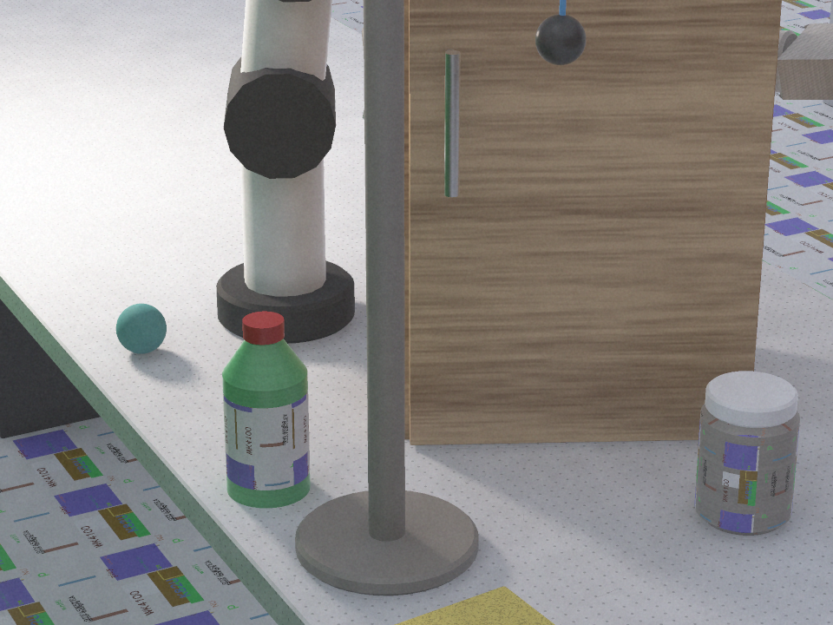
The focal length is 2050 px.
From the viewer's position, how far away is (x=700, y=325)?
155.7 cm

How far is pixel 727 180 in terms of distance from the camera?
1510 mm

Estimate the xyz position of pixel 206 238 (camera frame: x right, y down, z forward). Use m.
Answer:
(-0.203, -0.072, 1.987)

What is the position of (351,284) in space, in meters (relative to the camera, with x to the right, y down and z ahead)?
(-0.057, -0.025, 1.801)

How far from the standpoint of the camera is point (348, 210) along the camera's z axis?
2055mm

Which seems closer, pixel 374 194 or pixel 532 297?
pixel 374 194

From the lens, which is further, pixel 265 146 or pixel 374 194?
pixel 265 146

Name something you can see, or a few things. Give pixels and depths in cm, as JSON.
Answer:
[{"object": "ball", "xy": [560, 39], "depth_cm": 122.9}]

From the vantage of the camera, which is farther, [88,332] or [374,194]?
[88,332]

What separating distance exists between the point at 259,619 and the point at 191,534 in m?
0.251

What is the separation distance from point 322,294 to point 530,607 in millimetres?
519

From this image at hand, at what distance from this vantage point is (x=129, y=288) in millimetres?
1875

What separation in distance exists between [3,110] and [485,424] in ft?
3.203

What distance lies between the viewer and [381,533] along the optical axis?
143.0cm

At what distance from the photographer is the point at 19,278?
1.897 meters

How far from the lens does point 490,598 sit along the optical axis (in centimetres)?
133.4

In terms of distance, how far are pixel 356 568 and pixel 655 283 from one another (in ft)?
1.076

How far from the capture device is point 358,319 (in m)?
1.813
